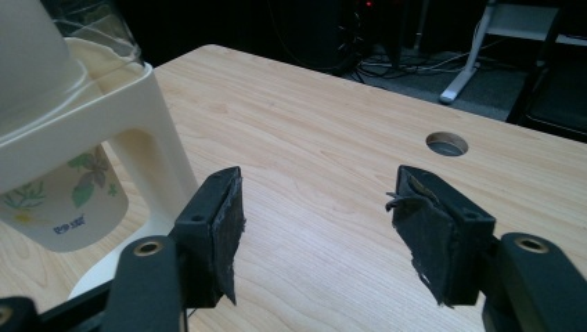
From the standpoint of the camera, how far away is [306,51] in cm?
165.3

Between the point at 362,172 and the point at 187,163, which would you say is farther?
the point at 362,172

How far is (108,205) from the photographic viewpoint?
17.6 cm

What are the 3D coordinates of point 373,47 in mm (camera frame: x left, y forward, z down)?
(-536, 2008, -791)

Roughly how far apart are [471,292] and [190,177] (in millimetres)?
164

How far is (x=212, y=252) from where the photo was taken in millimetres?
70

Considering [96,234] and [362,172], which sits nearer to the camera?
[96,234]

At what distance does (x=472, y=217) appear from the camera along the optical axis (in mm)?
71

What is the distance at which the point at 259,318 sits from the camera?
0.238 meters

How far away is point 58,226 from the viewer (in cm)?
15.8

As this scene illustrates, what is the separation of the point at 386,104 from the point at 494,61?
1.894 metres

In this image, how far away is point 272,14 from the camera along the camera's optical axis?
1.549 meters

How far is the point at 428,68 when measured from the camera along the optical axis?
1869 mm

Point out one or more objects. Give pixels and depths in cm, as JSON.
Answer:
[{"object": "cup", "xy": [65, 204], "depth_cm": 15.4}]

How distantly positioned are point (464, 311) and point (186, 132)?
0.386 metres

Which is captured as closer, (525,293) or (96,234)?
(525,293)

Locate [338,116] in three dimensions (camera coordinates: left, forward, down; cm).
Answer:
(-6.6, 43.7, -7.1)

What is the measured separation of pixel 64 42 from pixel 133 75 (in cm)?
3.1
